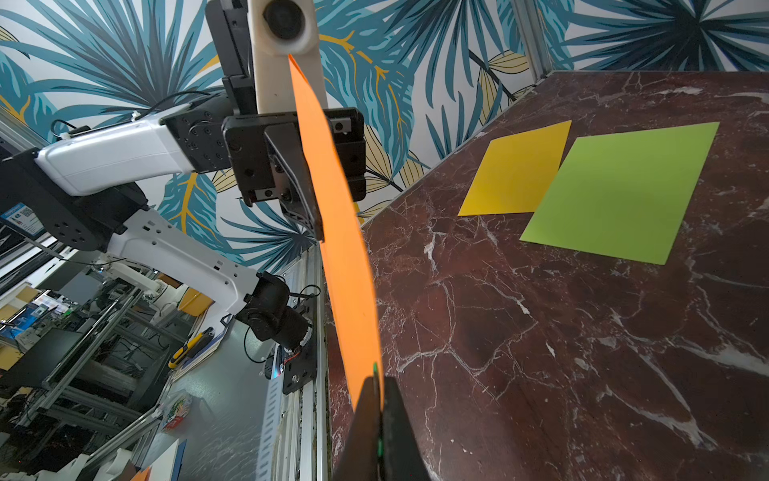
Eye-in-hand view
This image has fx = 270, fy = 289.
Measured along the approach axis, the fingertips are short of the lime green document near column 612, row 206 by 26.2 centimeters.
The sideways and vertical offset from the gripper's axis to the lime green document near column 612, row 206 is 29.5 centimeters right and 3.2 centimeters down.
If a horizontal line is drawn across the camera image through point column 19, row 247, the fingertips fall below it.
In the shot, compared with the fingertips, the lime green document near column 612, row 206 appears higher.
